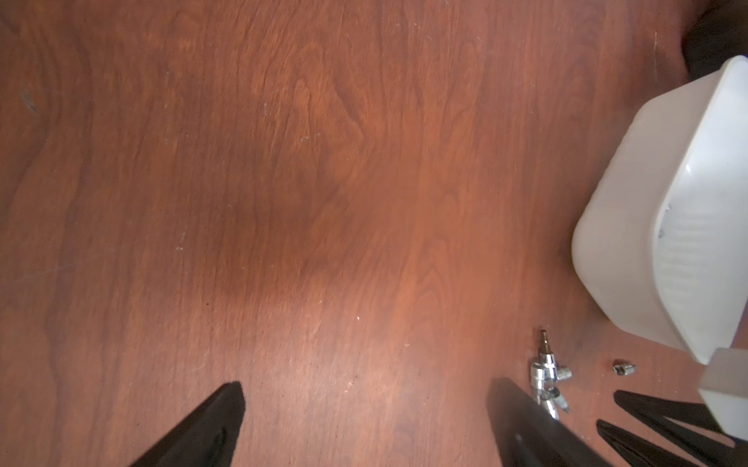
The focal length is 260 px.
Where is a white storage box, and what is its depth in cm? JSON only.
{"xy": [650, 294], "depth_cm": 19.6}
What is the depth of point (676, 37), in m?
0.313
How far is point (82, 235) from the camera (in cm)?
12.4
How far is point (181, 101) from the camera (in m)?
0.136
